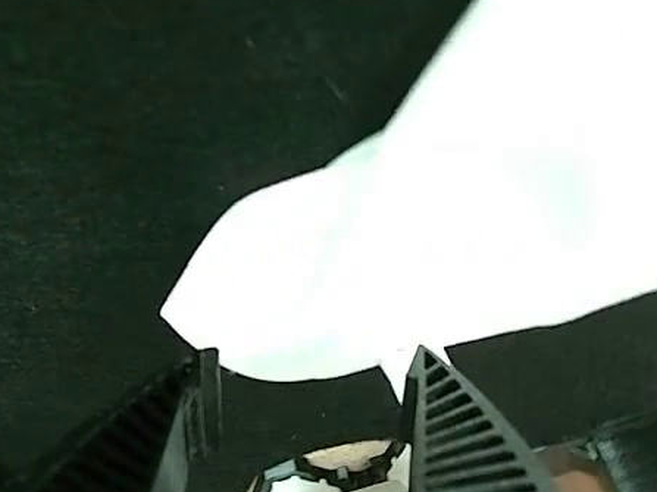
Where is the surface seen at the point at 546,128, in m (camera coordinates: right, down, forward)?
(0.046, -0.025, 0.149)

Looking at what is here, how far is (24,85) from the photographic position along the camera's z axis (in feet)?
0.435

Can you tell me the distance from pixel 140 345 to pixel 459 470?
0.404ft

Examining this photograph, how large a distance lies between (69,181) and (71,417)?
9.6 cm

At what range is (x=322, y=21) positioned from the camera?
13.7 cm

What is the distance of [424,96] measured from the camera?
15.1cm

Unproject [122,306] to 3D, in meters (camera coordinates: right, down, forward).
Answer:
(-0.057, 0.017, 0.182)

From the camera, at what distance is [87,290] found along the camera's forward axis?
175 millimetres

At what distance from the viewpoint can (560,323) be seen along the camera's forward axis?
19.6cm

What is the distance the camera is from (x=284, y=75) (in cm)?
14.4

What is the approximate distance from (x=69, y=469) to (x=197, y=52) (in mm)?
84

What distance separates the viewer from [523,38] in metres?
0.140

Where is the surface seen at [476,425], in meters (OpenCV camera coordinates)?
(0.023, 0.028, 0.106)

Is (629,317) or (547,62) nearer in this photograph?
(547,62)

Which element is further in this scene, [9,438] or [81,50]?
[9,438]

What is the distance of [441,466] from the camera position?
98mm

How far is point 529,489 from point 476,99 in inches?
3.39

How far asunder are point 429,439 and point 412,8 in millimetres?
84

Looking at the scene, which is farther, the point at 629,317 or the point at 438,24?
the point at 629,317

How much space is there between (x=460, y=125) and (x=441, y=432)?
74 millimetres

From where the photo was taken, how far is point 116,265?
172 mm
